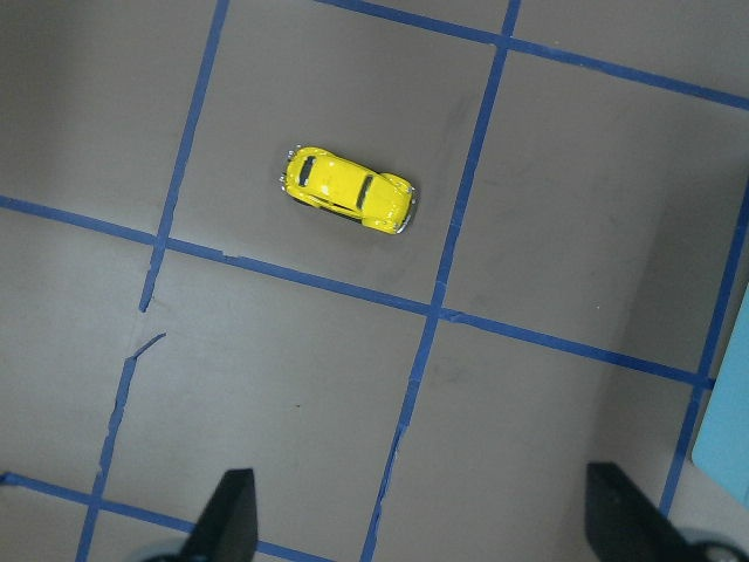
How big is the sideways gap from the hand to the car located at (321,180), and which way in meters? Number only. Positive means right.
-0.059
how far do the fingers have to go forward to get to the car located at (321,180)
In meters, please. Number only.
0.305
How far should the fingers shift up or down, in the wrist frame, to be in line with the car located at (321,180) in meters? Number only. Count down as positive.
-0.108
